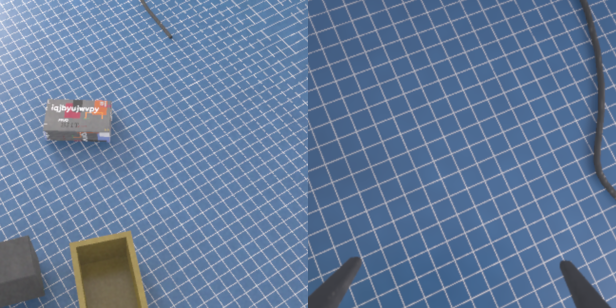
The picture puts the spot at pixel x=453, y=241 at a depth of 8.8 in.
In camera coordinates, the spot at pixel x=326, y=88 has a depth of 9.9 in.
Going straight from the spot at pixel x=453, y=241 to the spot at pixel x=527, y=143 covers 3.7 in.
The spot at pixel x=527, y=143 sits 9.5 in from the camera.
The spot at pixel x=326, y=88 and the spot at pixel x=560, y=305 are 9.4 in apart.
From the lens, the spot at pixel x=567, y=191 is about 9.2 in away.
Going straight from the spot at pixel x=567, y=191 to the spot at pixel x=497, y=167 covers 2.2 in.
Looking through the camera, the spot at pixel x=541, y=275 is about 8.6 in away.
